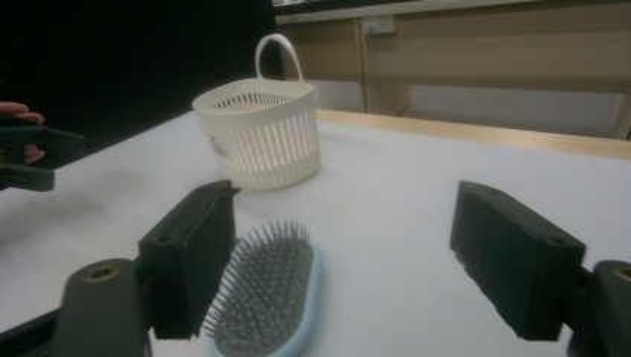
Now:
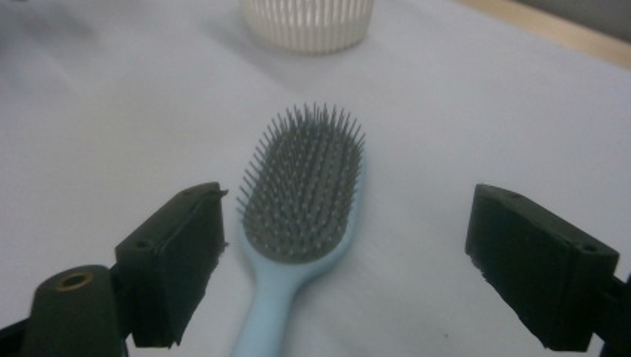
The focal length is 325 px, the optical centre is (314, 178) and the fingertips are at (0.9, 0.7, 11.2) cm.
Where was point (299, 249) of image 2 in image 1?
[261, 342]
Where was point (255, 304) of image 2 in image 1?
out of view
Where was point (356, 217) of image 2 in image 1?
[316, 305]
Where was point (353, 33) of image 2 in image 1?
[308, 167]
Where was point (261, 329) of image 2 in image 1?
out of view
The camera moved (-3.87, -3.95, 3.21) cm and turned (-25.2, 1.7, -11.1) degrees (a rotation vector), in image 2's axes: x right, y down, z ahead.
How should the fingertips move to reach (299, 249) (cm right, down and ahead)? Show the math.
In image 1: (261, 342)
Lens distortion: small
With the camera's turn undone = (261, 342) rotated by (25.2, -1.7, 11.1) degrees = (242, 176)
Shift in y = 176 - 249 = -73 px
Pixels from centre = 176 - 178 = -2 px
Depth = (focal length * move down - pixels from centre * move ahead) / shift = (325 * (-3.95) - (-2) * 3.21) / (-73) = (-1283.75 - (-6.42)) / (-73) = -1277.33 / (-73) = 17.5 cm
Right of the camera = (x - centre x) * depth / focal length = (299 - 314) * 17.5 / 325 = -0.8 cm
Down from the camera = (y - centre y) * depth / focal length = (249 - 178) * 17.5 / 325 = 3.8 cm
Offset = (right, down, depth) - fingertips = (-0.8, 3.8, 17.5) - (0.9, 0.7, 11.2) = (-1.7, 3.1, 6.3) cm
Between the fingers? no
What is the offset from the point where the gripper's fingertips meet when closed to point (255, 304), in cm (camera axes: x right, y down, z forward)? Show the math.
In image 1: out of view, so can't triangulate
Depth ~ 17.1 cm
Right of the camera = (x - centre x) * depth / focal length = (255 - 314) * 17.1 / 325 = -3.1 cm
Down from the camera = (y - centre y) * depth / focal length = (304 - 178) * 17.1 / 325 = 6.6 cm
Offset = (right, down, depth) - fingertips = (-3.1, 6.6, 17.1) - (0.9, 0.7, 11.2) = (-4.0, 5.9, 5.9) cm
Between the fingers? no
